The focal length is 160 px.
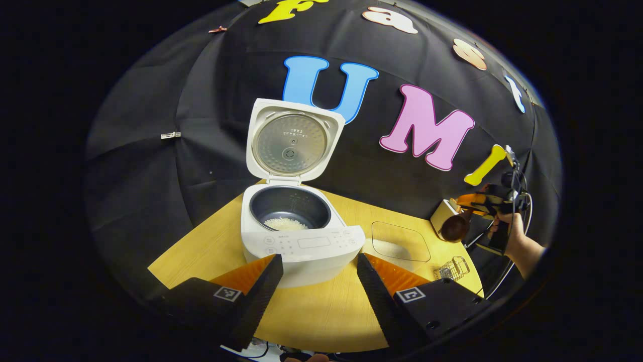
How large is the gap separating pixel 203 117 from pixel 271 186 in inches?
21.53

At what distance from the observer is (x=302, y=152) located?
0.430 metres

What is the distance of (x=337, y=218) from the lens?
1.246ft

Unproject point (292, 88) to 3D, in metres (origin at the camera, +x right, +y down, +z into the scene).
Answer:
(-0.104, -0.399, 0.482)

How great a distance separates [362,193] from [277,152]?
18.54 inches

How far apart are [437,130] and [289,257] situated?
0.652m

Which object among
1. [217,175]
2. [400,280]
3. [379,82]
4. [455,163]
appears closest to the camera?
[400,280]

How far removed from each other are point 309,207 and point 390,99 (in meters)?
0.493

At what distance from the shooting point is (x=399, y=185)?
66.0 centimetres

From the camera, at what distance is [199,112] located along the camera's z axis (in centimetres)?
50.4

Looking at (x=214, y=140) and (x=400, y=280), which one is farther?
(x=214, y=140)

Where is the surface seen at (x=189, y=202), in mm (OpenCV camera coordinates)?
(-685, 100, 628)

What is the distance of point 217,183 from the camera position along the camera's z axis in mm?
732

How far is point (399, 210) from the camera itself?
0.747m

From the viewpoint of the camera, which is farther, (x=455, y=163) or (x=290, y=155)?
(x=455, y=163)

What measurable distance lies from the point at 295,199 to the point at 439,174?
0.620 m

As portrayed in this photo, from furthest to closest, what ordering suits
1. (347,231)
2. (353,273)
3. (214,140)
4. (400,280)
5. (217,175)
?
(217,175) → (214,140) → (353,273) → (347,231) → (400,280)

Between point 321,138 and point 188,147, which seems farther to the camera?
point 188,147

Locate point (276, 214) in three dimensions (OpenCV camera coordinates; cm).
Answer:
(-13.4, 9.9, 46.6)

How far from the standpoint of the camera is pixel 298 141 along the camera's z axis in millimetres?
403

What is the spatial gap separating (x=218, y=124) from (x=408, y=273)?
856 millimetres

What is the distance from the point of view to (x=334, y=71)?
0.421 metres

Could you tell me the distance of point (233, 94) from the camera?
0.517m
